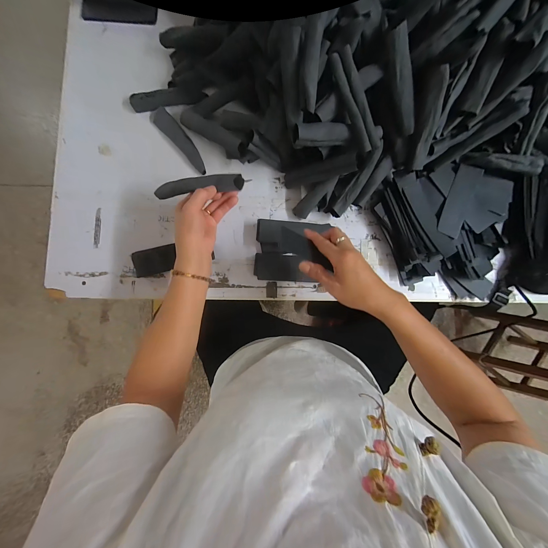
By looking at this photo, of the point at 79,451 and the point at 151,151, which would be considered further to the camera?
the point at 151,151

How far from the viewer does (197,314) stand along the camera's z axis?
14.41 inches

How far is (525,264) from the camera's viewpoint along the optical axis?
1.592 ft

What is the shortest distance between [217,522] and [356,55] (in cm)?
60.3

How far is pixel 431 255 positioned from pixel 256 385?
0.395 meters

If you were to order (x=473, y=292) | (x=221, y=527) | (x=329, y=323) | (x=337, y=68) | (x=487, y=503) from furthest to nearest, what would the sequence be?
(x=329, y=323) > (x=473, y=292) > (x=337, y=68) > (x=487, y=503) > (x=221, y=527)

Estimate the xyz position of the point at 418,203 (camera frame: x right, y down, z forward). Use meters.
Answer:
(0.288, -0.140, 0.472)

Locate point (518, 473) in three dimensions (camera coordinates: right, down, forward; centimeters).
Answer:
(23.0, 18.8, 22.3)

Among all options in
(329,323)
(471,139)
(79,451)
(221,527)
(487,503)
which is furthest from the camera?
(329,323)

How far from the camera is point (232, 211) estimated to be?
0.485 m

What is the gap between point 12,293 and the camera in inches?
44.21

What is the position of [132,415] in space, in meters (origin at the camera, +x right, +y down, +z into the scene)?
(-0.155, 0.154, 0.259)

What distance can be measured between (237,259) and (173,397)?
0.260m

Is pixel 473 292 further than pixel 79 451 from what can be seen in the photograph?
Yes

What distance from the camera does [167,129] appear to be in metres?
0.484

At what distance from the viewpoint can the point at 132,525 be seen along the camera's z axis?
0.565 ft

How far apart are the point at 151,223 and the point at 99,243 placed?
106mm

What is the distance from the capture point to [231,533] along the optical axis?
159mm

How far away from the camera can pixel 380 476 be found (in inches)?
7.61

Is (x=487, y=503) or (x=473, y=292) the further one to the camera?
(x=473, y=292)

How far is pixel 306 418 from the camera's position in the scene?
0.231 metres

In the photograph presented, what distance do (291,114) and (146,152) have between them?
307mm

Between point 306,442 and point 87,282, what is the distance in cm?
47.8
